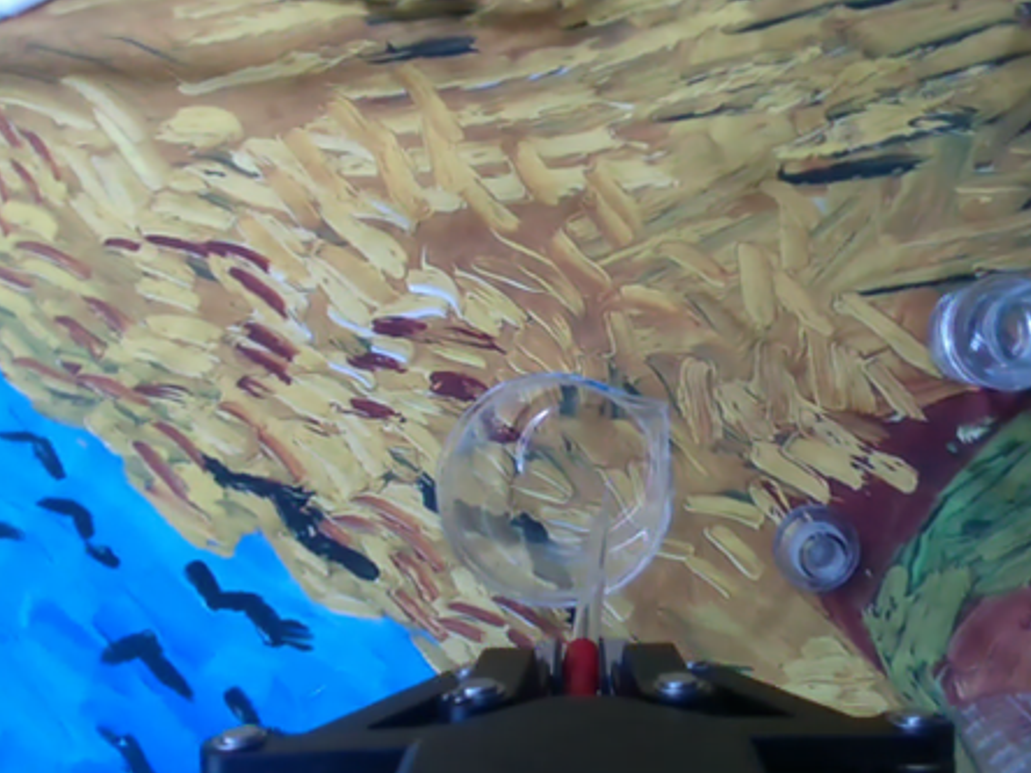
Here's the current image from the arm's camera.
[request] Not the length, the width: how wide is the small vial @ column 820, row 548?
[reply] 39 millimetres.
